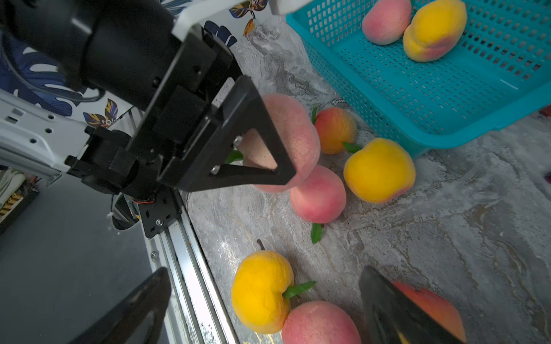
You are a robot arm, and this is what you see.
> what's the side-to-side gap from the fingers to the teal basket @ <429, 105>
26.2 cm right.
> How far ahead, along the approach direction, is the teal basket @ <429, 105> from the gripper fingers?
26.3 cm.
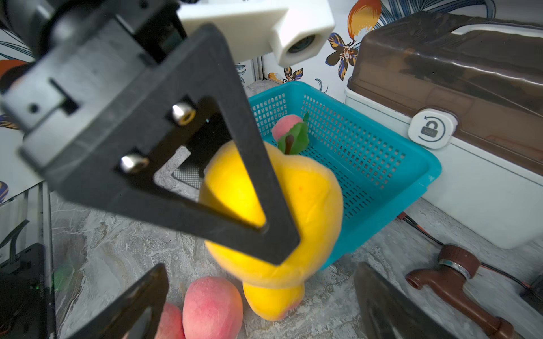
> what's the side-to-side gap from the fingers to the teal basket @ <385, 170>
21.8 cm right.
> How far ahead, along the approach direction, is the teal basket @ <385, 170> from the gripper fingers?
24.2 cm.
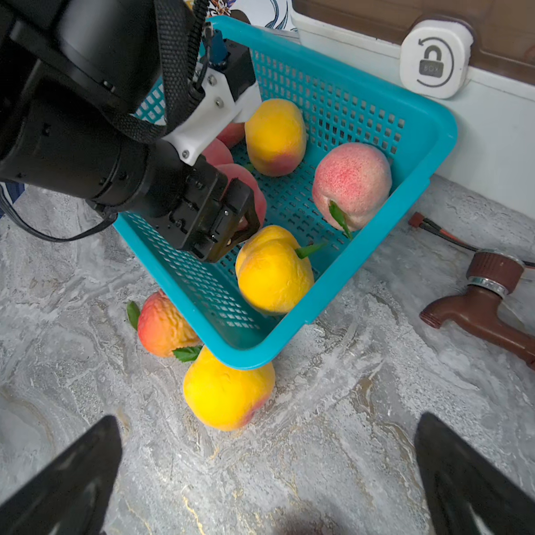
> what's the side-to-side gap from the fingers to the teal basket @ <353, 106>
8.0 cm right.
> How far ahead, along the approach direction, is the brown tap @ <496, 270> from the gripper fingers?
16.4 cm.
